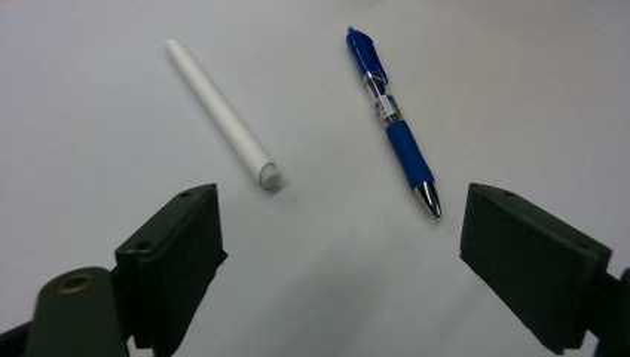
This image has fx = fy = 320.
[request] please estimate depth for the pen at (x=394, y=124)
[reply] 170 millimetres.
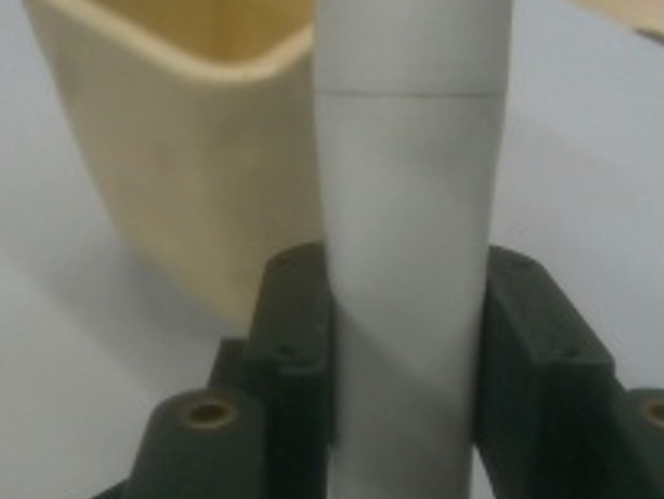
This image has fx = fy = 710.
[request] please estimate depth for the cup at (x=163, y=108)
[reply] 159 millimetres.
